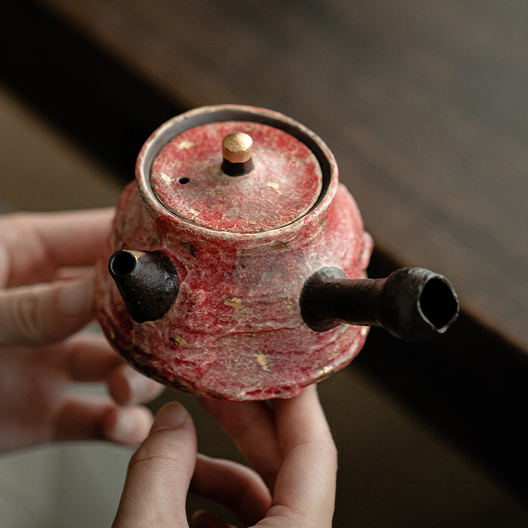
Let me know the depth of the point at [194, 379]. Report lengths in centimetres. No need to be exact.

about 32 cm

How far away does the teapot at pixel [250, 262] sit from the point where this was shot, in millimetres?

about 308 mm

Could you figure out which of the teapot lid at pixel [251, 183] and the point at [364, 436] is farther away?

the point at [364, 436]

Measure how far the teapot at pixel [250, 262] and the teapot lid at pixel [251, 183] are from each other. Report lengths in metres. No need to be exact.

about 0.03 m

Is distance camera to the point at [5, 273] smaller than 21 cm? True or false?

false

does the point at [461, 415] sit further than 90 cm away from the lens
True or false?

false

